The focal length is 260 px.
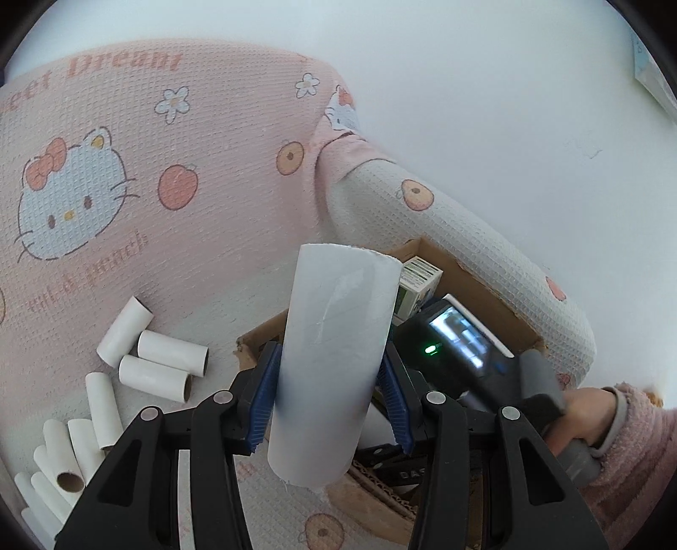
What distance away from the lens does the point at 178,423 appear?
0.214ft

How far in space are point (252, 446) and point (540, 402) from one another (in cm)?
13.7

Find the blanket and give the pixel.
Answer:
[211, 126]

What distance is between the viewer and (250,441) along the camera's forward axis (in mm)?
67

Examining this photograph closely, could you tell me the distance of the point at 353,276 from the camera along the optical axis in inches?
3.68

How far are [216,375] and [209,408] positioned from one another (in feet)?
0.966

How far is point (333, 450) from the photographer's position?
0.320 feet

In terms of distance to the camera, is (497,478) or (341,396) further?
(341,396)

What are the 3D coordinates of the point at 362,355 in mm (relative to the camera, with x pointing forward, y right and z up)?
(97, 10, -27)

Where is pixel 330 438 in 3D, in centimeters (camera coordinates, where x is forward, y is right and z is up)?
(9.6, -0.2, -6.6)

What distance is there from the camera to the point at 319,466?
0.097 meters

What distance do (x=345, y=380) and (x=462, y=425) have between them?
0.047m

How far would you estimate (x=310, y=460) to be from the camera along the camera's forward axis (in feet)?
0.315

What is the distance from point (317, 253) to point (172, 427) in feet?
0.269

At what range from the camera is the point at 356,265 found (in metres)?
0.093

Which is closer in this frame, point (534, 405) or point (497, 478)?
point (497, 478)

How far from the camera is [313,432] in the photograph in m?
0.095

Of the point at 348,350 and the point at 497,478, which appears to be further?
the point at 348,350
